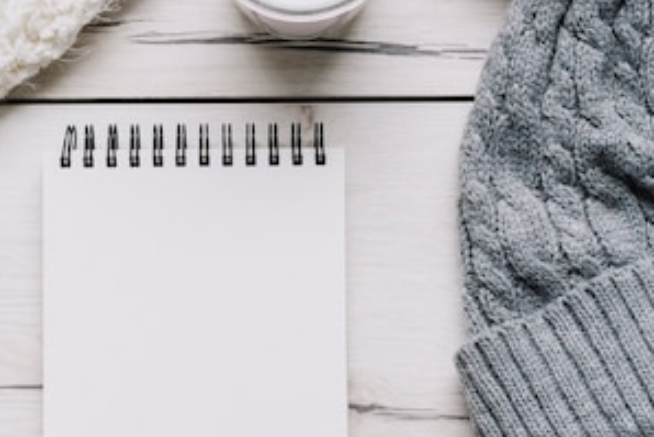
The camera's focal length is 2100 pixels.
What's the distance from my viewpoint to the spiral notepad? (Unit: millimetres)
934 millimeters, roughly.
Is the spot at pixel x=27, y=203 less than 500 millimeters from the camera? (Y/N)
N
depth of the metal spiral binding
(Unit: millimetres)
Around 940 millimeters.
